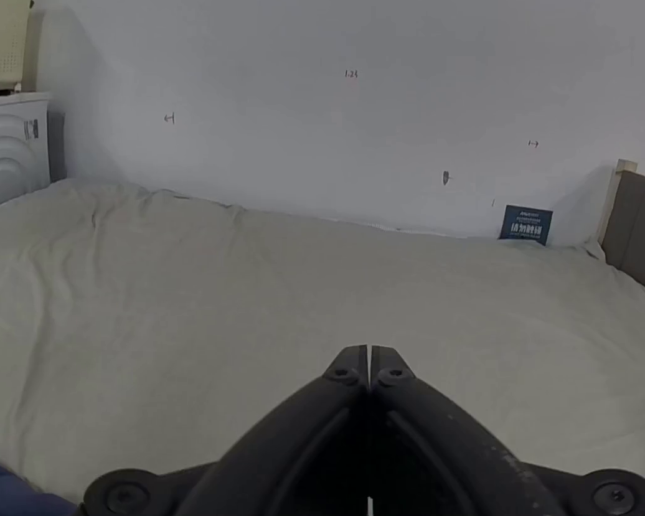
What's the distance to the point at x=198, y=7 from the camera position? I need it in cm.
96.4 cm
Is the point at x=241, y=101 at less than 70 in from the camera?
Yes
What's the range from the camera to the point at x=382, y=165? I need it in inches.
42.0 in
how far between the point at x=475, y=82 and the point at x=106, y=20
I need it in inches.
56.0 in
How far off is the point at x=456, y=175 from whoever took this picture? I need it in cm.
103.4 cm
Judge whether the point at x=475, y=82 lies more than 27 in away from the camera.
Yes
